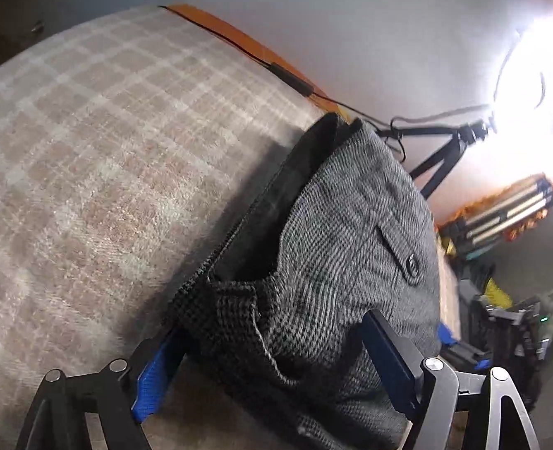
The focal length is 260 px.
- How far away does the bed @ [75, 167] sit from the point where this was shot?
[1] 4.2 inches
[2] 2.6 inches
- [1]
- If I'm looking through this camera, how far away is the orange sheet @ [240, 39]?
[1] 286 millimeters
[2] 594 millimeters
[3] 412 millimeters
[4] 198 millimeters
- [1]
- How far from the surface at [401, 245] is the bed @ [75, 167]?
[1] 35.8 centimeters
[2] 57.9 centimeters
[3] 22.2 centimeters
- [3]
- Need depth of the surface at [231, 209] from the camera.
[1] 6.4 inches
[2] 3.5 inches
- [1]
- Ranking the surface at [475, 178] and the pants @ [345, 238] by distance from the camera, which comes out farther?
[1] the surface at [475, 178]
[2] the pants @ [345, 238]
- [1]
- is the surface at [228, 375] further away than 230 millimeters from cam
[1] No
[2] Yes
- [1]
